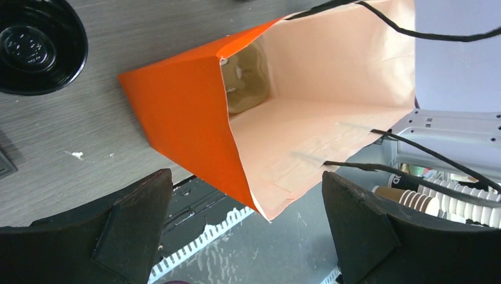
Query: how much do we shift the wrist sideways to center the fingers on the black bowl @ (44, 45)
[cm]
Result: 21.6 cm to the left.
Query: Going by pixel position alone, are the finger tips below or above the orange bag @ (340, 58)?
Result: Below.
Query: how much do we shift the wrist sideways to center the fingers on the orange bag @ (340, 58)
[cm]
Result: 11.2 cm to the right.
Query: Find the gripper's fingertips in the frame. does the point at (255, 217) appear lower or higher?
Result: Lower.
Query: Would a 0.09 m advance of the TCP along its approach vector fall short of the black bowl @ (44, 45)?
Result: Yes.
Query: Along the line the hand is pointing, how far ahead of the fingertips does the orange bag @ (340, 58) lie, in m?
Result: 0.196 m.
